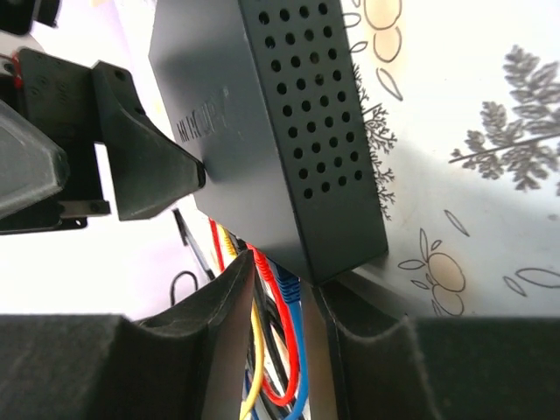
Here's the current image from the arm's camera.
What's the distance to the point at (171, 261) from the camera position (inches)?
Approx. 29.6in.
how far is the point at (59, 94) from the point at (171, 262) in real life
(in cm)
Approx. 59.6cm.
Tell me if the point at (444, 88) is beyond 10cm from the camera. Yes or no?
No.
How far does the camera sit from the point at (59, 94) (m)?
Approx. 0.196m.
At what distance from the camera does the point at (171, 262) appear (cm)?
Approx. 75.4cm.
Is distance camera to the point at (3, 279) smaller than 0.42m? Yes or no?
No.
